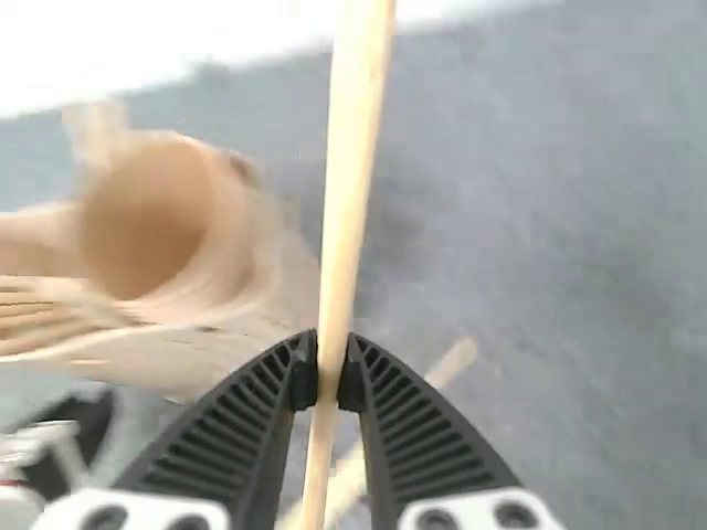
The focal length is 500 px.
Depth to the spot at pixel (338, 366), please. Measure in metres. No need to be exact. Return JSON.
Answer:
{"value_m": 0.12}
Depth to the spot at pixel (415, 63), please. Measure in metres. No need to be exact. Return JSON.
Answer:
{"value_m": 0.43}
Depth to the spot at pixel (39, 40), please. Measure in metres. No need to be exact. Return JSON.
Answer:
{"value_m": 0.45}
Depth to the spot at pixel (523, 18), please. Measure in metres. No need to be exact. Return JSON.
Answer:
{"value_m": 0.41}
